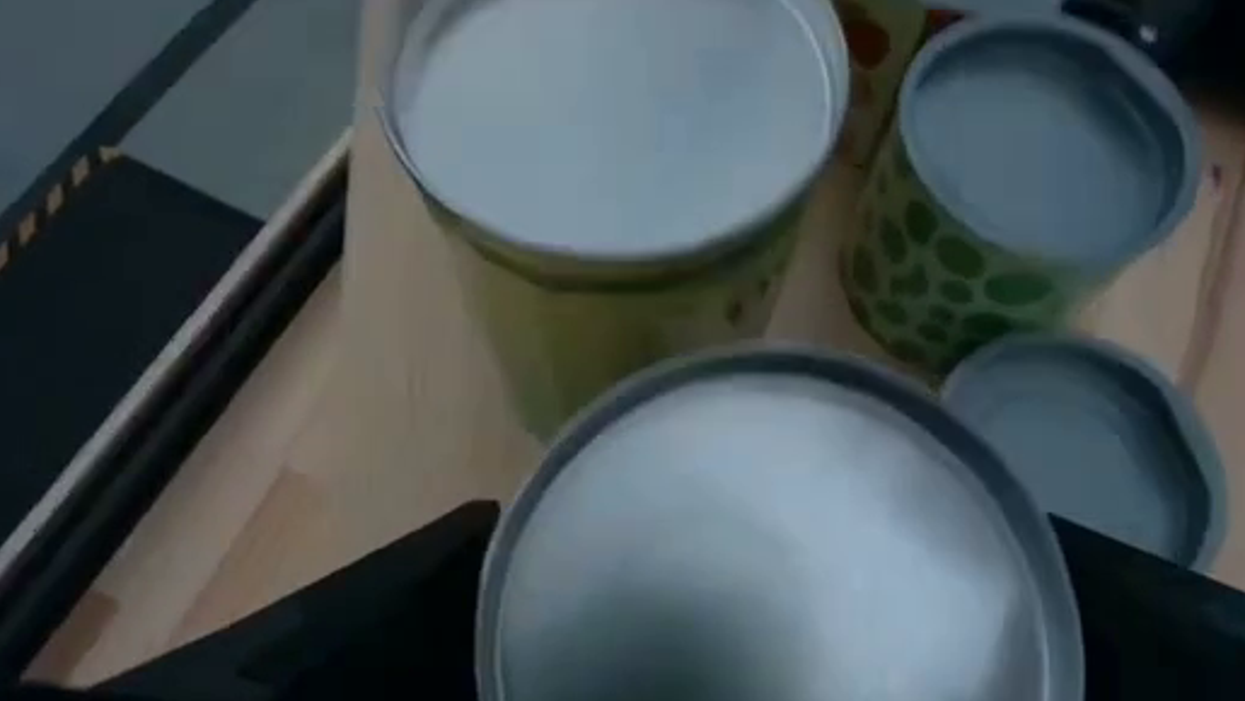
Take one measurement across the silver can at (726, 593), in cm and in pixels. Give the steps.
Real size ≈ 6.7 cm
Endpoints: (479, 593), (1072, 593)
Apparent size = 1072 − 479 = 593 px
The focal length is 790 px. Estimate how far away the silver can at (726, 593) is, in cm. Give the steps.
Depth = focal length × real size ÷ apparent size = 790 × 6.7 ÷ 593 = 8.9 cm
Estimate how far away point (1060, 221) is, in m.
0.16
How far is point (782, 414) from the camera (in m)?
0.10
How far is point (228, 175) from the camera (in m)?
1.37
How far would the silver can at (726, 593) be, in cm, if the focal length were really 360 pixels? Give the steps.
Depth = focal length × real size ÷ apparent size = 360 × 6.7 ÷ 593 = 4.1 cm
